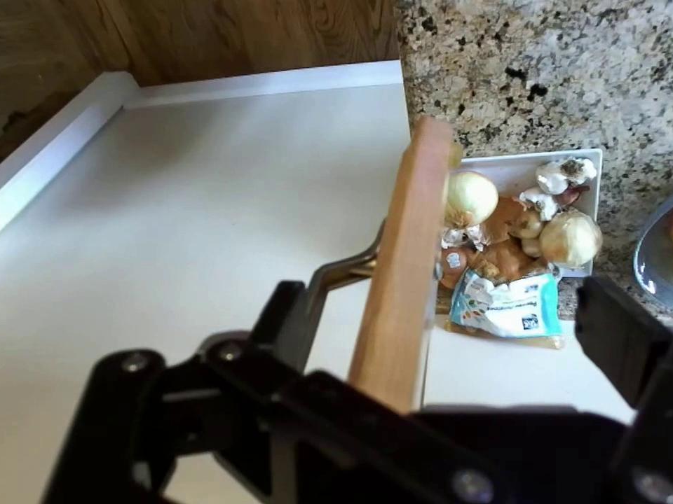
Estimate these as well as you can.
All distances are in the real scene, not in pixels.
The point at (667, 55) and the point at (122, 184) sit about 144.8 centimetres from each other.
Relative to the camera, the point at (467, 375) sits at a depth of 86.4 centimetres.
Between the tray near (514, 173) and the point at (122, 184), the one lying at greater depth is the point at (122, 184).
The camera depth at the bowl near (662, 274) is 78.1 centimetres.
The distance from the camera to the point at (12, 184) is 160.2 centimetres.
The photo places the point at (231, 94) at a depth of 188.1 centimetres.
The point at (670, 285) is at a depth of 78.7 centimetres.
